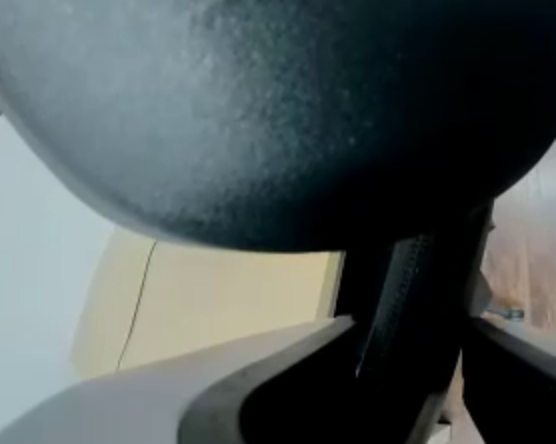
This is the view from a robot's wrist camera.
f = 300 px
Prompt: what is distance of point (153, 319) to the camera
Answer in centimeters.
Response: About 62.3 cm.

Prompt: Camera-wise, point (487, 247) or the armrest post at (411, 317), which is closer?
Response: The armrest post at (411, 317).

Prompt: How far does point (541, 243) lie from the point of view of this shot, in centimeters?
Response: About 71.6 cm.

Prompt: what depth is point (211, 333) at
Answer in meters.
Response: About 0.477 m.

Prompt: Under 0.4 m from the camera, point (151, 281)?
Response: No.

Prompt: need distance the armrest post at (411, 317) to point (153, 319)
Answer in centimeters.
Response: About 62.6 cm.

